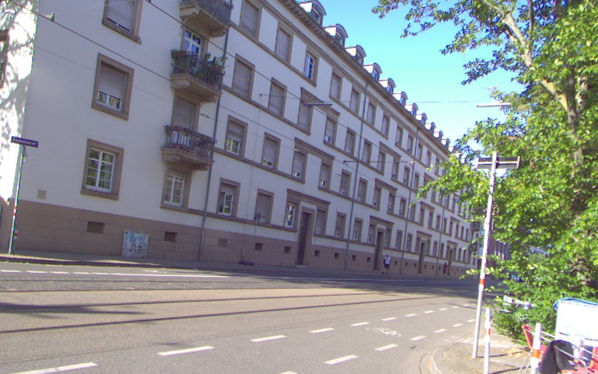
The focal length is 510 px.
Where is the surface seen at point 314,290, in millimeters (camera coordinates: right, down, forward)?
(575, 3715, 18676)

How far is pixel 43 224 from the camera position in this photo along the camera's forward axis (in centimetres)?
1767

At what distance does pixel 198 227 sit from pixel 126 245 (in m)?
4.79

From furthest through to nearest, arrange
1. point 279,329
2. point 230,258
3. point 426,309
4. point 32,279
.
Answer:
1. point 230,258
2. point 426,309
3. point 32,279
4. point 279,329

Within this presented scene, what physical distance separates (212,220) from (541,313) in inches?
743

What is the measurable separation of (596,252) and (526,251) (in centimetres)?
235

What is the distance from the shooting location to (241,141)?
91.9ft

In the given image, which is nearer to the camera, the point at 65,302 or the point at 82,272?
the point at 65,302

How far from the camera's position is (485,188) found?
8.80 metres

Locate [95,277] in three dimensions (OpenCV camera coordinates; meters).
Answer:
(-5.55, 2.36, 13.35)

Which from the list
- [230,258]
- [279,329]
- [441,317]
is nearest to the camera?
[279,329]

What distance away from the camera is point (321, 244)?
36.6 m

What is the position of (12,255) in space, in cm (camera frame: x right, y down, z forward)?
(-898, 206, 1529)

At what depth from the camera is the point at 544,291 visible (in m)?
9.79

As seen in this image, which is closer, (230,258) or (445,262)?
(230,258)

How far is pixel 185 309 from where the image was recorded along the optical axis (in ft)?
32.3

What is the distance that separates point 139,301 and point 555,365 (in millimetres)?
7481

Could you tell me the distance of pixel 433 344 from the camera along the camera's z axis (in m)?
10.6

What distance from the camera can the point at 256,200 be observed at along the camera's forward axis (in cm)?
2924

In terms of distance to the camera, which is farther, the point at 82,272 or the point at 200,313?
the point at 82,272

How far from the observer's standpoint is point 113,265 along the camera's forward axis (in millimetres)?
17942

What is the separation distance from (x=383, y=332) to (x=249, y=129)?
19.1m

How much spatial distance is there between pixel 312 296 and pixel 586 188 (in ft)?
28.7
